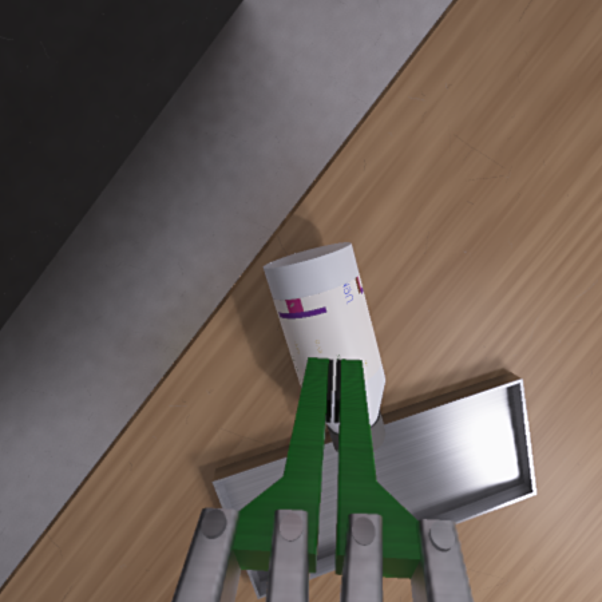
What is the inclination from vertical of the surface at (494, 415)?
90°
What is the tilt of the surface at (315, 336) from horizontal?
21°
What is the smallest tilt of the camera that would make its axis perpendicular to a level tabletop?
14°
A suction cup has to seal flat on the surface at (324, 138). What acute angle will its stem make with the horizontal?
90°
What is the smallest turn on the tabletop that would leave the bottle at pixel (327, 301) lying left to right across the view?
74°
